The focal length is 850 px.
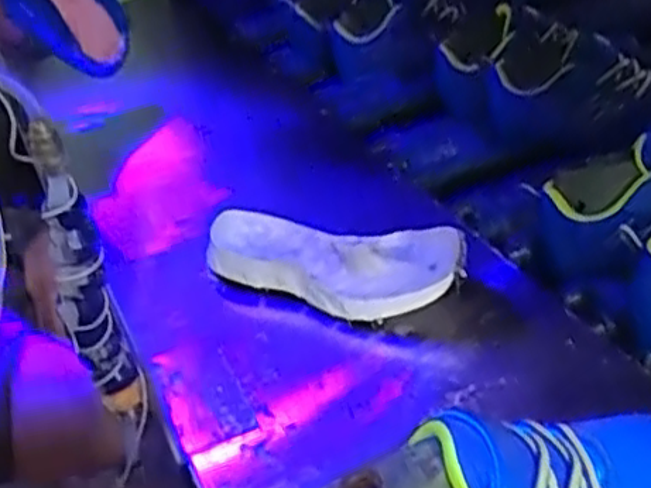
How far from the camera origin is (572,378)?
471mm

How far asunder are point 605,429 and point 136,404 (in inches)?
10.32

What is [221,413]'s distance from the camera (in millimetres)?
475

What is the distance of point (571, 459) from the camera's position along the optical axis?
1.159 feet

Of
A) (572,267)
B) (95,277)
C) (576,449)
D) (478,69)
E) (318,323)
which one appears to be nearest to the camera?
(576,449)

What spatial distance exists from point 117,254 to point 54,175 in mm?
241

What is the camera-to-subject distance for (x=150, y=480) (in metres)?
0.548

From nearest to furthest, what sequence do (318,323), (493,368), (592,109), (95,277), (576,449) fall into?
(576,449), (95,277), (493,368), (318,323), (592,109)

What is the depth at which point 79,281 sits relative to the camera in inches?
17.12

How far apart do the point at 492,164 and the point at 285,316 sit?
0.867 ft

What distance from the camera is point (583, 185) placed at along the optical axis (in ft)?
1.887

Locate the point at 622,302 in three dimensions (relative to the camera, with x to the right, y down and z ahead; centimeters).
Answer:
(18.7, 3.7, 53.5)

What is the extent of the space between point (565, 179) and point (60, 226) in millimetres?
339

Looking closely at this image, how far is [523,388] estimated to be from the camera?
1.562 feet

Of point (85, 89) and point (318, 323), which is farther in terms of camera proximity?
point (85, 89)

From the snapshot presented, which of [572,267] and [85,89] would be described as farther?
[85,89]

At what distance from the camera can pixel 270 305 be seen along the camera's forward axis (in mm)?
561

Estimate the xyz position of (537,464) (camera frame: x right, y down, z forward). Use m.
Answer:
(0.084, 0.088, 0.338)

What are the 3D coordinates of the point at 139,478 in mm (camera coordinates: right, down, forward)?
(-120, 151, 547)

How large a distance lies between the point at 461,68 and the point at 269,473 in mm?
450

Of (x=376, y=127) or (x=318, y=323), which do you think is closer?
(x=318, y=323)

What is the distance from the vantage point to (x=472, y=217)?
0.664 metres

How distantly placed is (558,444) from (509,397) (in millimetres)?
115
